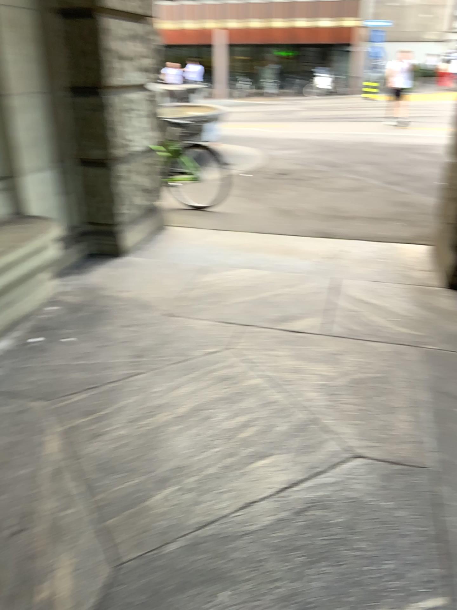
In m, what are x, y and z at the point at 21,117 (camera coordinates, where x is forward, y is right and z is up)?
(3.42, -1.38, 1.22)

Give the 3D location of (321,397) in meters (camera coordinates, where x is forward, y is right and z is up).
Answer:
(2.40, 0.44, -0.47)

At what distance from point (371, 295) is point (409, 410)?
128 cm

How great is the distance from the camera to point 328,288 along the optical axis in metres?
3.58

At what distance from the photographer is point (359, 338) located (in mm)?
2922

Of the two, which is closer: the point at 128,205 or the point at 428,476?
the point at 428,476

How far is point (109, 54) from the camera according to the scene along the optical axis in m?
3.68

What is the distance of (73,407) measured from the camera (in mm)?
2324

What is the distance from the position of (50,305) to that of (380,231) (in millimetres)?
3063

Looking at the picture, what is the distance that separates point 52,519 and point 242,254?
9.31ft

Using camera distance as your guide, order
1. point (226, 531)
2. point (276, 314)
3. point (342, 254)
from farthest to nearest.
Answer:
point (342, 254), point (276, 314), point (226, 531)

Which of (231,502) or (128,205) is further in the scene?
(128,205)

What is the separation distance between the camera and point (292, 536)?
1.70 metres

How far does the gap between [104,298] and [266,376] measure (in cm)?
138

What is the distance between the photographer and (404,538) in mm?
1692

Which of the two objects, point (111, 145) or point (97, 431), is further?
point (111, 145)

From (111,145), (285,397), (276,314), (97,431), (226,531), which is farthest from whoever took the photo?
(111,145)

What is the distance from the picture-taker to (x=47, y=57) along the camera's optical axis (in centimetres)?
343

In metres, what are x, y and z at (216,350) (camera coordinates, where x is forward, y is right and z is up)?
(2.81, -0.06, -0.29)

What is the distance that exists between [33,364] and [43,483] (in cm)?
88

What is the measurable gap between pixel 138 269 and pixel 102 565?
2.56 m

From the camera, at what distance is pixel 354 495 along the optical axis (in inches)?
73.2

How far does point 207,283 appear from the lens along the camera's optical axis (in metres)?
3.66
